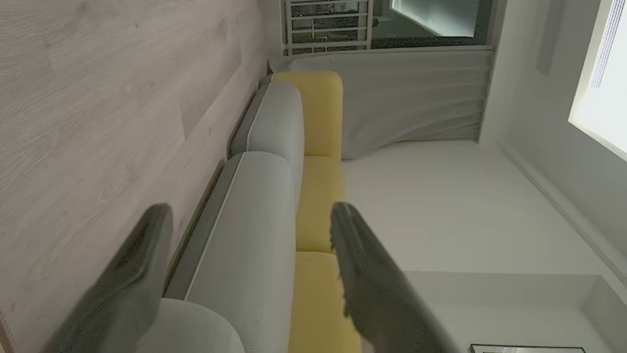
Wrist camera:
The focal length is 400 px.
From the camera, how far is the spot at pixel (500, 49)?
Roughly 3.90m.
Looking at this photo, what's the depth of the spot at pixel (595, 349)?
I'd say 2.62m.
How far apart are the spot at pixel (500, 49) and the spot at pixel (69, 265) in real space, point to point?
About 4.11m.
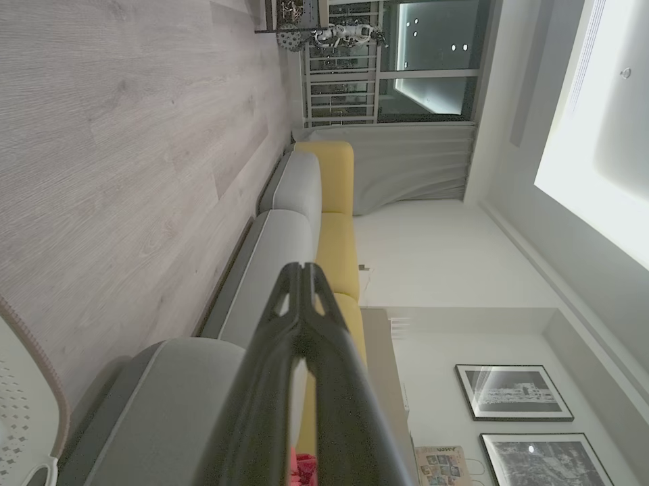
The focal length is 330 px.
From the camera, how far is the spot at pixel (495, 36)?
Roughly 3.34m.
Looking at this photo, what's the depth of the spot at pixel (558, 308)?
I'd say 2.72m.
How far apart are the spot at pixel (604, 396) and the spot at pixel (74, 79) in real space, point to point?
About 3.19m.
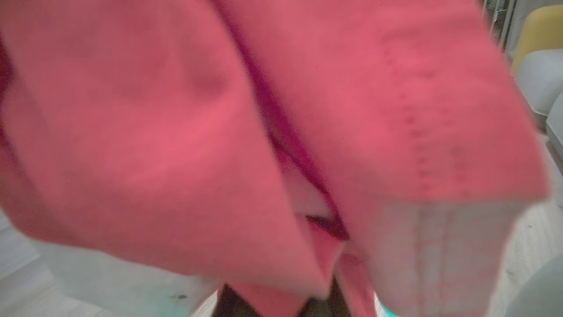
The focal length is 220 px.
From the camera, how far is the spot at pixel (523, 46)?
Roughly 1.81m.
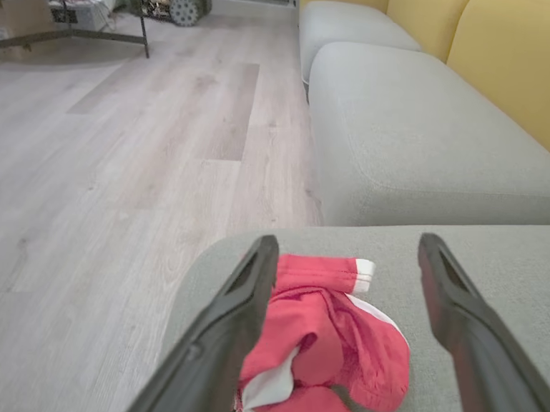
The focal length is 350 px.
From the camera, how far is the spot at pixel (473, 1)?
Roughly 1.35m.
